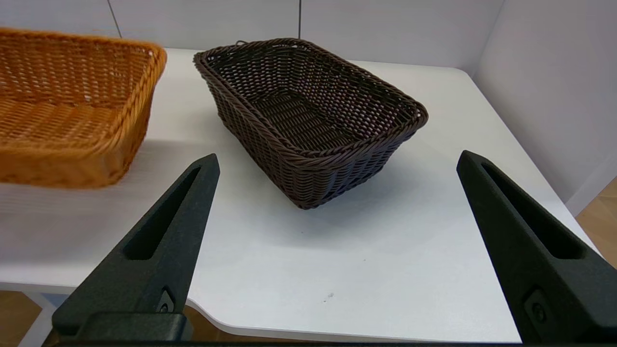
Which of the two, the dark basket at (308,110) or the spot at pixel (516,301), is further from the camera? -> dark basket at (308,110)
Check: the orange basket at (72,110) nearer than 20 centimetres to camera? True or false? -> False.
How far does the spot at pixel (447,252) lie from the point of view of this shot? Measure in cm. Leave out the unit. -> 31.5
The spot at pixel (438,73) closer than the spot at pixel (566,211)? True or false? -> False.
